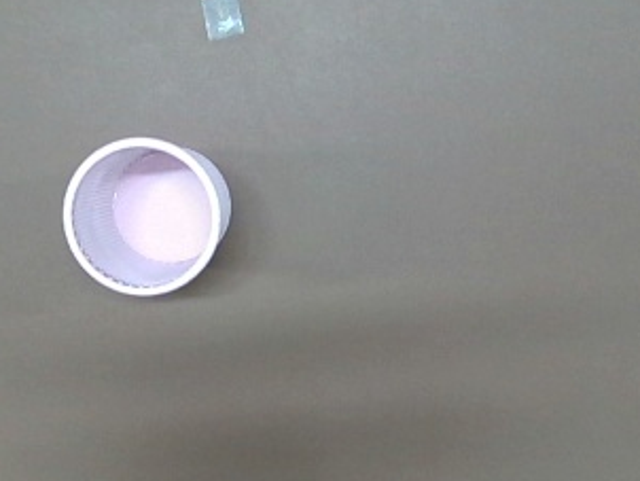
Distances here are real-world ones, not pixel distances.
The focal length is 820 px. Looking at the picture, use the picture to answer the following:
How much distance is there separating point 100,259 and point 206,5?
0.596 ft

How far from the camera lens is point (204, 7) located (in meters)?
0.533

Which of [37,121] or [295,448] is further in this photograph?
[295,448]

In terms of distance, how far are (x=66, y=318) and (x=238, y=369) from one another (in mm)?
125

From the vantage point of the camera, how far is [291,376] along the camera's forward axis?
1.874ft

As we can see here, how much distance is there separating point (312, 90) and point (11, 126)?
203mm

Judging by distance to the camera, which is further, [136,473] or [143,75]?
[136,473]

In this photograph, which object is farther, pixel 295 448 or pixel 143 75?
pixel 295 448

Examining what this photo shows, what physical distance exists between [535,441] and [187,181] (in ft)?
0.990

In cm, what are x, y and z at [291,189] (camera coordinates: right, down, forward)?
(-2.0, -3.4, 55.2)

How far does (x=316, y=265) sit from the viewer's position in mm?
560

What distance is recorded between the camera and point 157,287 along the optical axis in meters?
0.481

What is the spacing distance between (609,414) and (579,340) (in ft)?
0.190

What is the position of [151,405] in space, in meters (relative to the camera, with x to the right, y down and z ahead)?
(-0.119, 0.117, 0.572)

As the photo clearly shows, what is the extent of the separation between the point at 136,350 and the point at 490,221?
0.846ft

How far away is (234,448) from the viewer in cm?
57.8

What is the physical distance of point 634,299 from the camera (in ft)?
1.877

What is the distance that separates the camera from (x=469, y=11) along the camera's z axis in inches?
21.15

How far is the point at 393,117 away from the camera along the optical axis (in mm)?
546

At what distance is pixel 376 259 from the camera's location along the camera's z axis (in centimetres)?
56.0

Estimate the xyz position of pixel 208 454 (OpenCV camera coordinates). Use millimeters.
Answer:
(-80, 152, 578)
